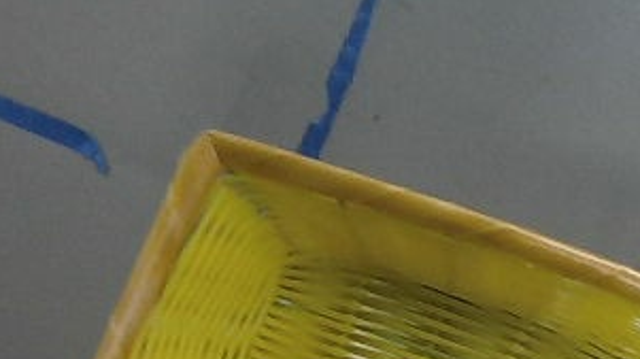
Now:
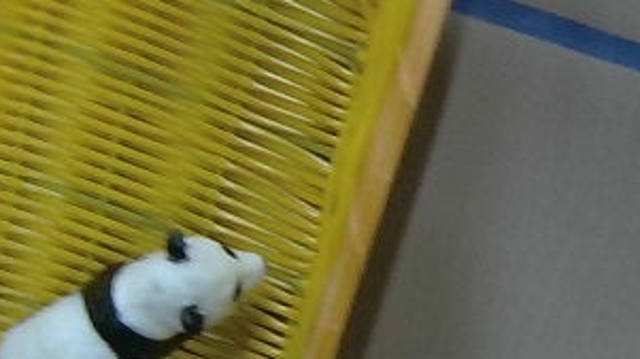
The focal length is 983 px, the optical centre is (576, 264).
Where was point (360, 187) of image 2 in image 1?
out of view
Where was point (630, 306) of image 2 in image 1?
out of view
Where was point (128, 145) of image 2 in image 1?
out of view
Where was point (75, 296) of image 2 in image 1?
out of view
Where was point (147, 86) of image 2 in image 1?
out of view
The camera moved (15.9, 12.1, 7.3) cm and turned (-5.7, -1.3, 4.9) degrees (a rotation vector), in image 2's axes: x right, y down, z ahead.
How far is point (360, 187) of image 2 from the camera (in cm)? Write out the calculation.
Match in image 1: out of view, so can't triangulate
Estimated depth ~ 28.8 cm
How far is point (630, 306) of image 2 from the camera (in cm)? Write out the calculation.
Match in image 1: out of view, so can't triangulate
Estimated depth ~ 36.2 cm
